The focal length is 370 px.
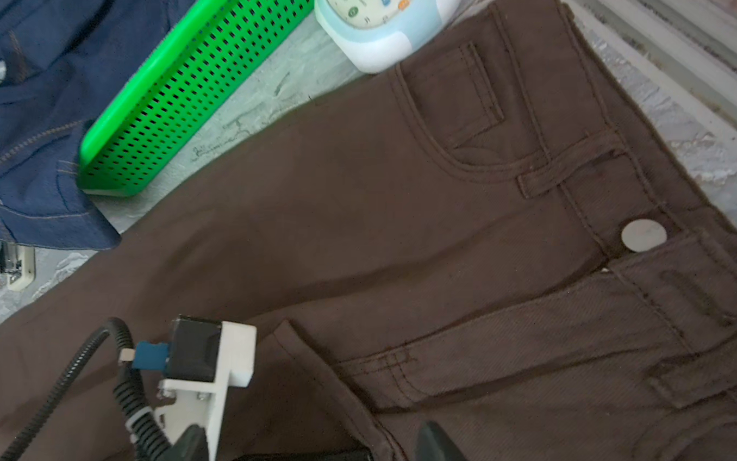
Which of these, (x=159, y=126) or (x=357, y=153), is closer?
(x=357, y=153)

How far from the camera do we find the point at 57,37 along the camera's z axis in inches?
13.27

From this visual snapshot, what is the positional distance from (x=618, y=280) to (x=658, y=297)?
1.5 centimetres

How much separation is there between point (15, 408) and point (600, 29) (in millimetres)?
631

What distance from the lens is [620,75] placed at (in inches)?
9.45

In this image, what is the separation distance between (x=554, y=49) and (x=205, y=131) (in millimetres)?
287

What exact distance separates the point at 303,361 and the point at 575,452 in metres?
0.15

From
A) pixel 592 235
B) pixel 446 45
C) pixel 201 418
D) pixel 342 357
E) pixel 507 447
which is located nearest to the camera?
pixel 201 418

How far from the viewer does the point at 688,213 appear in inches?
8.16

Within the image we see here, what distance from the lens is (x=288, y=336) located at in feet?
0.79

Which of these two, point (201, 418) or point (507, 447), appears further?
point (507, 447)

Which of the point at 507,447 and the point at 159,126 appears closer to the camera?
the point at 507,447

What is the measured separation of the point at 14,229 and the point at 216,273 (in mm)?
175

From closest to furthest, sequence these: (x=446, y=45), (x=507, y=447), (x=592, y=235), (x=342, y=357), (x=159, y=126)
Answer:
(x=507, y=447), (x=592, y=235), (x=342, y=357), (x=446, y=45), (x=159, y=126)

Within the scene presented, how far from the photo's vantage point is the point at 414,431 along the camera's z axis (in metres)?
0.22

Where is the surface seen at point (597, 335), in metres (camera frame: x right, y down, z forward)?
(0.109, 0.048, 0.198)

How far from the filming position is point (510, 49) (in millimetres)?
245

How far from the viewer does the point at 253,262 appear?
28.1 centimetres

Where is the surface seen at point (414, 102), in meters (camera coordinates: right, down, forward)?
(0.029, -0.081, 0.257)

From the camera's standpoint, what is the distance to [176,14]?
12.16 inches

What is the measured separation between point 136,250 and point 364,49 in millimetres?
275

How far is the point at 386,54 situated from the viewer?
0.26m

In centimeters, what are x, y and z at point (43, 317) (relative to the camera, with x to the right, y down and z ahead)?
(-37.6, 9.5, 36.4)
